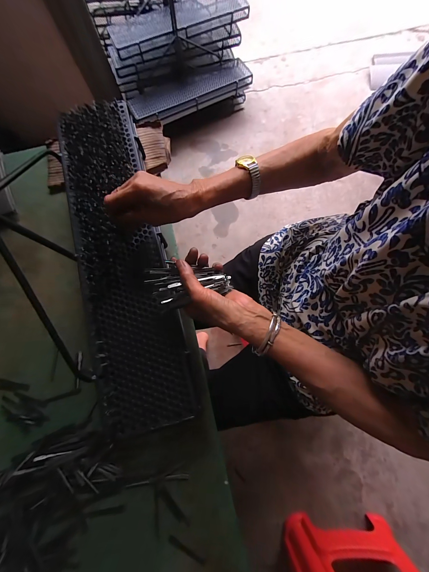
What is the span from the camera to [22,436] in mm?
389

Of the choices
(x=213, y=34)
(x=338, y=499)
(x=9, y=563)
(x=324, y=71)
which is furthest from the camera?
(x=324, y=71)

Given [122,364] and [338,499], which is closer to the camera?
[122,364]

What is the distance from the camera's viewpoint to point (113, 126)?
43.3cm

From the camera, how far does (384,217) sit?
224mm

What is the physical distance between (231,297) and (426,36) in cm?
224.9

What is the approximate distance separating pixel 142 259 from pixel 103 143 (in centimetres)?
23.2

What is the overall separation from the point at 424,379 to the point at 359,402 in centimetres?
8.5

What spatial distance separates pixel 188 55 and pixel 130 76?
305mm

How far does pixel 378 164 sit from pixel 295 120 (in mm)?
1312

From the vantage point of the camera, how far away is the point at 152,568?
0.339 m

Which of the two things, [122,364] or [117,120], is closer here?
[122,364]

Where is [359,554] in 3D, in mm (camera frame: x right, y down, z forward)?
(437, 809, 687)

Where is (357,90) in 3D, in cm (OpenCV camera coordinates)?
(79.8, -109.2, 127.2)

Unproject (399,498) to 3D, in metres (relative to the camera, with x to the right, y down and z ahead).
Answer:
(0.708, 0.812, 0.872)

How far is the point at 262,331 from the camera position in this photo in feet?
0.937

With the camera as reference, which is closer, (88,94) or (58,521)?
(58,521)

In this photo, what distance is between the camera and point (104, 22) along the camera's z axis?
1.202 metres

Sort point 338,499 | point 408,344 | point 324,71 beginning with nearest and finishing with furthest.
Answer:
point 408,344 → point 338,499 → point 324,71

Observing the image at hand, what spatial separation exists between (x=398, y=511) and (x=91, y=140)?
1517 millimetres

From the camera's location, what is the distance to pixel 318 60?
1.349 metres

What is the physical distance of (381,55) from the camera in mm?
1314

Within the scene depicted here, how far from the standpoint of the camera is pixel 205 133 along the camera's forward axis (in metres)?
1.248
